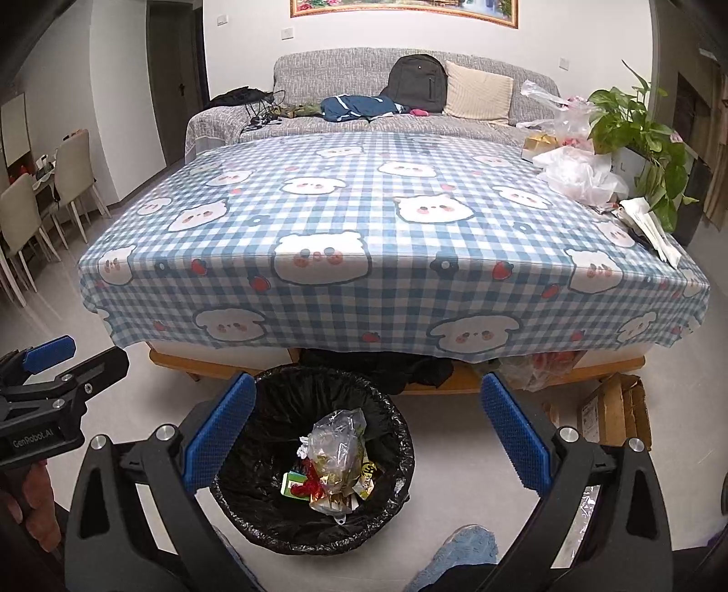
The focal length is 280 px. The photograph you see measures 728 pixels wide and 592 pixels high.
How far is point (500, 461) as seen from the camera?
0.509 metres

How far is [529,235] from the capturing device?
1.008 feet

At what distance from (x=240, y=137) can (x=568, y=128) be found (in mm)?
1308

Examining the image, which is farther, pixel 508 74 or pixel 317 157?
pixel 508 74

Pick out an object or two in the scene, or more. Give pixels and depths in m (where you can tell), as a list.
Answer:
- potted plant (637,132)
- black liner (273,524): 0.272 m
- cardboard box (614,410)
- clear plastic bag (339,435)
- grey sofa (356,74): 1.322 m
- small green carton (291,480): 0.410 m

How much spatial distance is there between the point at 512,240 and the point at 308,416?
0.436 meters

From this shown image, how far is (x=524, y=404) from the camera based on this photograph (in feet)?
0.267

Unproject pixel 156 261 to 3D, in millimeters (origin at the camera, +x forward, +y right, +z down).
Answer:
(283, -278, -45)

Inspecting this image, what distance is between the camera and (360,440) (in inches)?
15.85

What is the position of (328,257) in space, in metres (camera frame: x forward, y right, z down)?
(0.277, -0.043, -0.038)

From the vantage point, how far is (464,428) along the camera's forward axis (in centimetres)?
57.5

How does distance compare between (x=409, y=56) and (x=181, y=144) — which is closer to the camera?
(x=409, y=56)

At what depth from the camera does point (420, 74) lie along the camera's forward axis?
1.252 m

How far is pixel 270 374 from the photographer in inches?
15.61

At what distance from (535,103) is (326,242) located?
1940mm

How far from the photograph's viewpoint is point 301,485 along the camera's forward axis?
1.332 feet

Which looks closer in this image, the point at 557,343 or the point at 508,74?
the point at 557,343

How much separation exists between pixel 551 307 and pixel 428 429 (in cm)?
40.9
